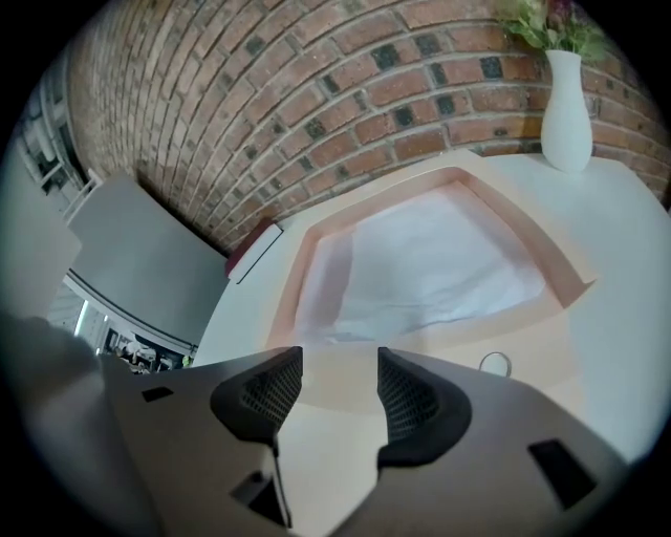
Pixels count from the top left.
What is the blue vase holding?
Flowers, but the vase is white.
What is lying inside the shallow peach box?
A white sheet, like paper or cloth.
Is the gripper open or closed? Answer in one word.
Open
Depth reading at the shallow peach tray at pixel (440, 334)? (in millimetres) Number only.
130
